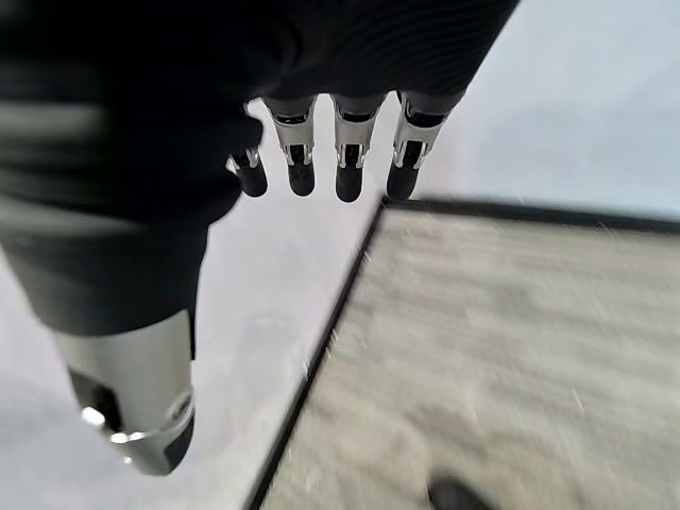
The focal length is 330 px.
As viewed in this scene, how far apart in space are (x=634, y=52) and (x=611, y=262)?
1.120 ft

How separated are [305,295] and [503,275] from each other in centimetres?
38.5

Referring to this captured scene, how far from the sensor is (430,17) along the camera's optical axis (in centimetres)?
6.5

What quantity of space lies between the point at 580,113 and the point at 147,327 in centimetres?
60.7

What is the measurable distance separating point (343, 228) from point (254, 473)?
0.493 m

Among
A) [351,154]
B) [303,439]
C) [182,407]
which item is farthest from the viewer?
[303,439]

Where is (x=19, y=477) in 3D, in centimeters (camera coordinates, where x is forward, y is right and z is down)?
(32.9, -29.3, 20.1)

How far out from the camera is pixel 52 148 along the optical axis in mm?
42

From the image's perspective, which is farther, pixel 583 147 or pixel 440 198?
pixel 440 198

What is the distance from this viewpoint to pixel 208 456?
1.722 feet

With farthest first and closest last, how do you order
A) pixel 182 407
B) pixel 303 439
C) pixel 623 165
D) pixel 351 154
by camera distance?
pixel 303 439 → pixel 623 165 → pixel 351 154 → pixel 182 407

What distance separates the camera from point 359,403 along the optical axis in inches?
26.20

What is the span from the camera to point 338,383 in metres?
0.706

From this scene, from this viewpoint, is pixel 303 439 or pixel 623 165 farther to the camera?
pixel 303 439

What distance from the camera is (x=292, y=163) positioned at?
0.549ft

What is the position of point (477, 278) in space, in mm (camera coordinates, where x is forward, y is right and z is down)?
(678, 314, 15)

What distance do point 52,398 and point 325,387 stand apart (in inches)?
18.96

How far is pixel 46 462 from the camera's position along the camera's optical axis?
1.135 feet

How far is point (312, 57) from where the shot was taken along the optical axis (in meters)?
0.069

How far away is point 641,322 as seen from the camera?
1.726ft

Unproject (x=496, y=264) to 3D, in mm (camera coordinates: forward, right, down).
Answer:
(674, 350, -15)

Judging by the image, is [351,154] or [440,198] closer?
[351,154]

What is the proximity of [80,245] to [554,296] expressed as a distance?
2.333ft
